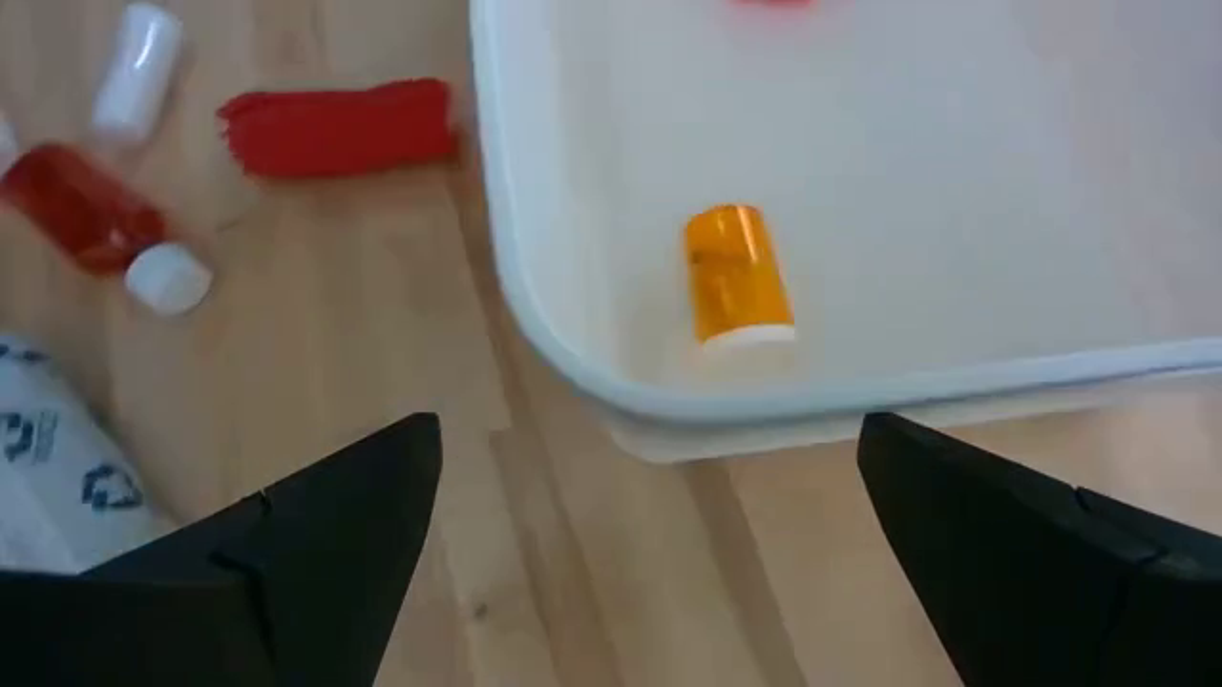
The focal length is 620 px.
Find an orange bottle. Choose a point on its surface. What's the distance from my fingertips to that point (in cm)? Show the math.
Where the fingertips would meet: pixel (669, 450), depth ≈ 10.9 cm
Orange bottle: pixel (736, 277), depth ≈ 27.8 cm
Forward = object depth − fingertip depth = 27.8 − 10.9 = 16.9 cm
Right of the fingertips ≈ 4.6 cm
Down from the fingertips ≈ -4.8 cm
Total distance = √(forward² + right² + down²) = √(16.9² + 4.6² + (-4.8)²) = 18.2 cm
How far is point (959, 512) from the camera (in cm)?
8.3
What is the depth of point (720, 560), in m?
0.268
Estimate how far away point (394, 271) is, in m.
0.305
